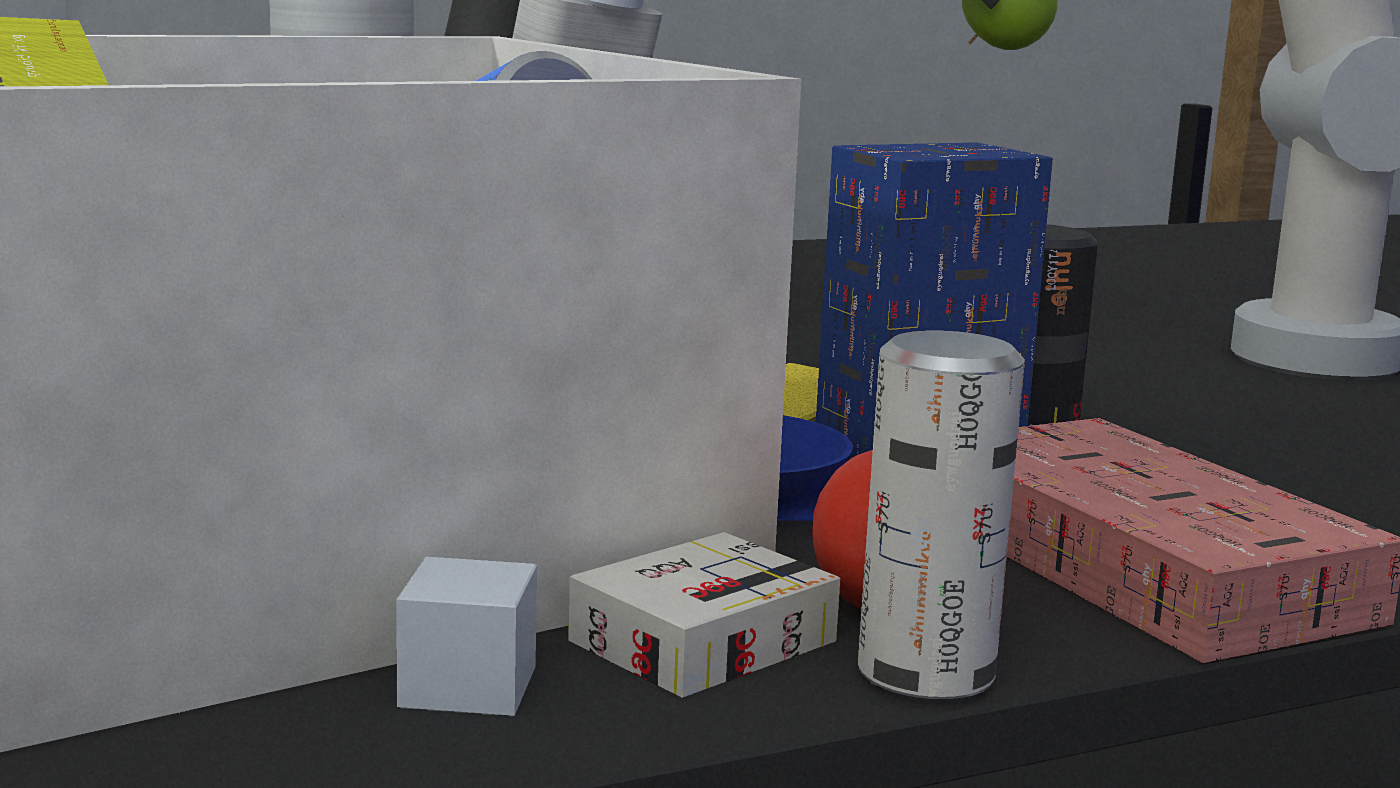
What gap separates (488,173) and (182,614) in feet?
0.630

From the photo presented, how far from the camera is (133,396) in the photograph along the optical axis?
56.4 centimetres

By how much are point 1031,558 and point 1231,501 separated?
0.303 ft

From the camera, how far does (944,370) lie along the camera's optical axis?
1.961 feet

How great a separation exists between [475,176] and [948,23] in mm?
3628

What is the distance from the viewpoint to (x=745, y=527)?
0.733 metres

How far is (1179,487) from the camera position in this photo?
2.540ft

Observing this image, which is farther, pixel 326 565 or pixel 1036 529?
pixel 1036 529

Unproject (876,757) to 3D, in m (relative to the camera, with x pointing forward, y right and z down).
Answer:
(0.616, 0.065, 0.133)

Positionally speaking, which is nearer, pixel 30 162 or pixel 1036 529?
pixel 30 162

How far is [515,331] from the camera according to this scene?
0.643m

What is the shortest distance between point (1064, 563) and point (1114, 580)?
0.109 feet

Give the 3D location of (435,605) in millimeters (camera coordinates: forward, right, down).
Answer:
(601, -94, 75)

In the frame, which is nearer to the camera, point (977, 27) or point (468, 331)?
point (468, 331)

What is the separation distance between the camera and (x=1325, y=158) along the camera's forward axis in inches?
45.42

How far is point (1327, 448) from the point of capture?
996mm

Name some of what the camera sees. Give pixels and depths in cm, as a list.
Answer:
- box [926, 261]: 84.4 cm

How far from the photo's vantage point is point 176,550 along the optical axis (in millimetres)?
586
